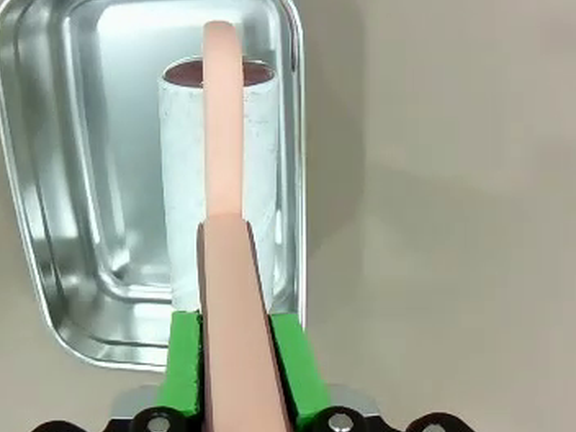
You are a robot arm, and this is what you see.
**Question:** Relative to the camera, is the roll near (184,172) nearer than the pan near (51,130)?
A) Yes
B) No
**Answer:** A

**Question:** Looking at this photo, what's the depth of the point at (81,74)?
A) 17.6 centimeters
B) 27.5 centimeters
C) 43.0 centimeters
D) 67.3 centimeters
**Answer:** B

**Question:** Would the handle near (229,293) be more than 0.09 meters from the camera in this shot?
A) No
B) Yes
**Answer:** B

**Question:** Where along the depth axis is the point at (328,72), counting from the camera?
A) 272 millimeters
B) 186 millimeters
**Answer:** A

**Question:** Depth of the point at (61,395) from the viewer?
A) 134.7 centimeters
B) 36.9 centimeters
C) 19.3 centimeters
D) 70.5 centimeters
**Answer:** B

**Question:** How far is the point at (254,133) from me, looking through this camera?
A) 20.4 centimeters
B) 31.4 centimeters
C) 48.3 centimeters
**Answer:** A

